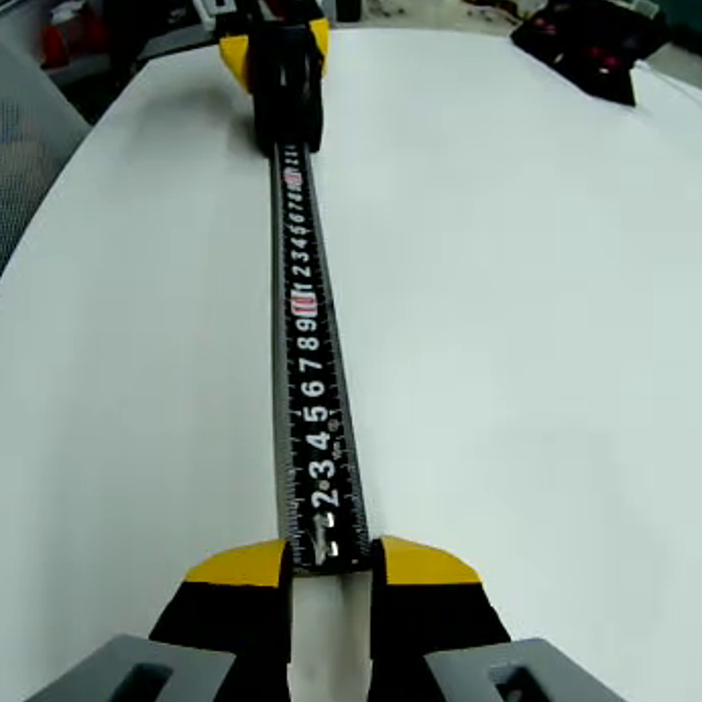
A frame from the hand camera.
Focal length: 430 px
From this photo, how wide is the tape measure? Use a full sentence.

The width of the tape measure is 0.024 m.

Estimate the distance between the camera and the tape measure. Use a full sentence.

Looking through the camera, the tape measure is about 0.118 m away.

